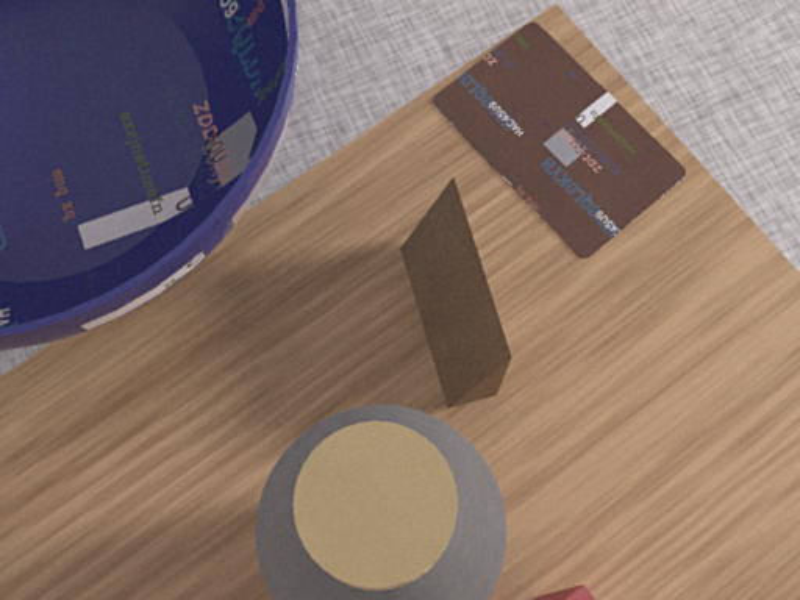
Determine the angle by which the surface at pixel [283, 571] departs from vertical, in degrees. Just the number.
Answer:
25
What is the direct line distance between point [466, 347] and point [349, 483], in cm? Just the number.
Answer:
16.0
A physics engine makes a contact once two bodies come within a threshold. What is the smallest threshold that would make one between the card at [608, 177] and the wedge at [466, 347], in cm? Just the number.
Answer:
3.1
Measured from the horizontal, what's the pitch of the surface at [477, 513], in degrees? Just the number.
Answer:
65
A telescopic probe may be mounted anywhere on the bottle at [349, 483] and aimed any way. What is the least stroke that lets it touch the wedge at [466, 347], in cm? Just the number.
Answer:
2.7
